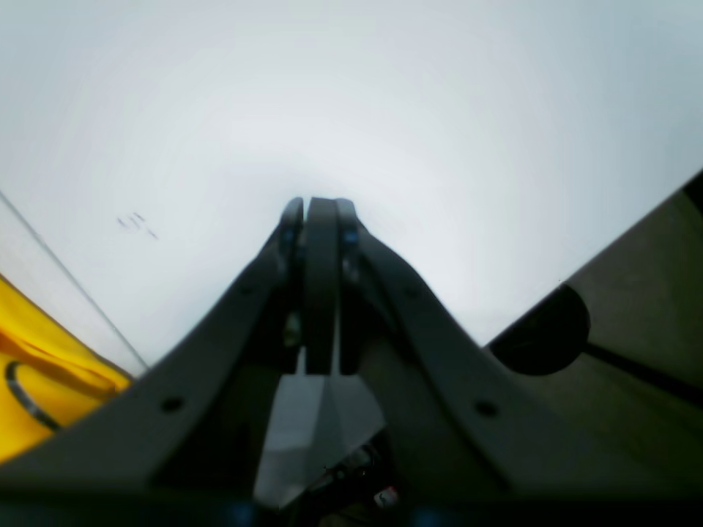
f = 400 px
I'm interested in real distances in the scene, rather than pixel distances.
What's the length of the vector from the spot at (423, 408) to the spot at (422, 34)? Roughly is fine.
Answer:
Around 6 inches, point to point.
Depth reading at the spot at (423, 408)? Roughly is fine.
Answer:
3 inches, roughly.
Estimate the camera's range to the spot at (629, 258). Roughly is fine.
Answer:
Approximately 33 inches.
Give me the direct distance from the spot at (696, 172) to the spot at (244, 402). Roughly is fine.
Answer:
About 8 inches apart.
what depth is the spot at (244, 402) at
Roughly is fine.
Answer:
About 3 inches from the camera.
